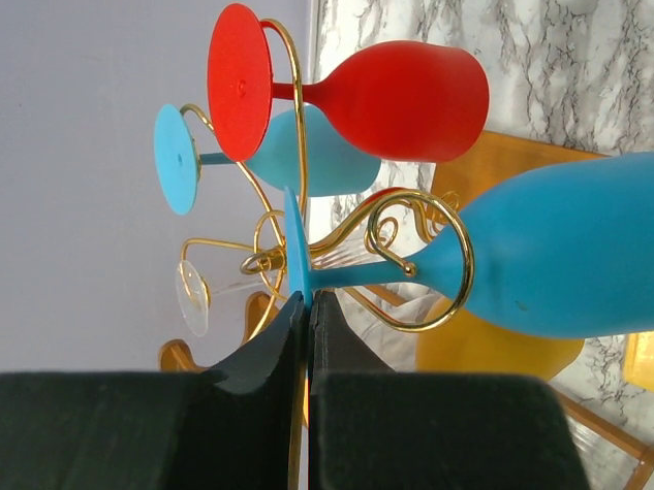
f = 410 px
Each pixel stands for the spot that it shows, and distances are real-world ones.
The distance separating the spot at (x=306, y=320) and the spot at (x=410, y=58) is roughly 0.198 meters.
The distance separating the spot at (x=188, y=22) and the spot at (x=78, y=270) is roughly 0.381 meters.
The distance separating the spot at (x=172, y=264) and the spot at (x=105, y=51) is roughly 0.315 meters.
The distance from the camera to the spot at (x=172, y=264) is 0.660 meters.
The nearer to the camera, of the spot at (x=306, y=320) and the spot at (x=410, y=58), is the spot at (x=306, y=320).
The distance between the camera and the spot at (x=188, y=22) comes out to 0.562 meters.
